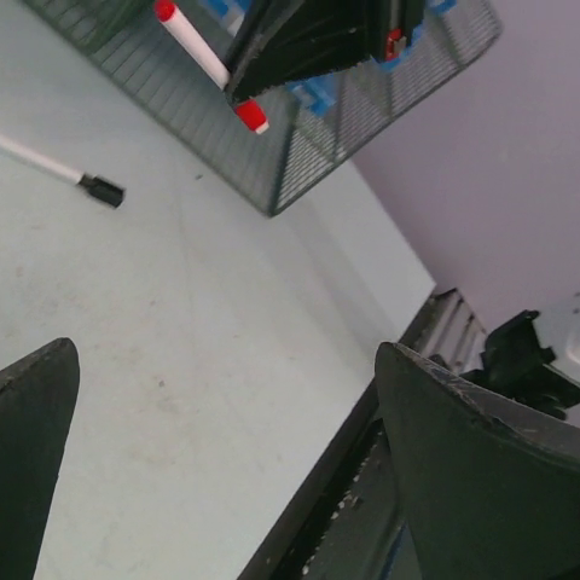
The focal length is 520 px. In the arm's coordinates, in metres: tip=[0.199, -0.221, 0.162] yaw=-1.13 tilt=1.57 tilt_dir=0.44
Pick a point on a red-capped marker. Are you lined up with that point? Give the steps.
Red-capped marker: pixel (247, 111)
Spot straight below the gripper: (10, 493)
Gap right in the picture ~ 0.038 m
Gap up in the picture ~ 0.197 m
Picture right, in the arm's axes = (cos(yaw), sin(yaw)) = (cos(-1.13), sin(-1.13)) = (0.427, -0.904)
Picture up, in the arm's axes = (-sin(yaw), cos(yaw)) = (0.904, 0.427)
Move = gap right * picture right + gap up * picture up = 0.038 * (0.427, -0.904) + 0.197 * (0.904, 0.427) = (0.194, 0.050) m
New position = tip + move = (0.199, -0.221) + (0.194, 0.050) = (0.393, -0.171) m
Length of the move = sqrt(0.194**2 + 0.050**2) = 0.200 m
Lined up (within 0.02 m)? 0.200 >= 0.02, so no
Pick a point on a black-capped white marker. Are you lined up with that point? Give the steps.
Black-capped white marker: pixel (108, 192)
Spot straight below the gripper: (10, 493)
Gap right in the picture ~ 0.009 m
Gap up in the picture ~ 0.208 m
Picture right, in the arm's axes = (cos(yaw), sin(yaw)) = (cos(-1.13), sin(-1.13)) = (0.427, -0.904)
Picture up, in the arm's axes = (-sin(yaw), cos(yaw)) = (0.904, 0.427)
Move = gap right * picture right + gap up * picture up = 0.009 * (0.427, -0.904) + 0.208 * (0.904, 0.427) = (0.192, 0.081) m
New position = tip + move = (0.199, -0.221) + (0.192, 0.081) = (0.391, -0.140) m
Length of the move = sqrt(0.192**2 + 0.081**2) = 0.208 m
Lined up (within 0.02 m)? 0.208 >= 0.02, so no
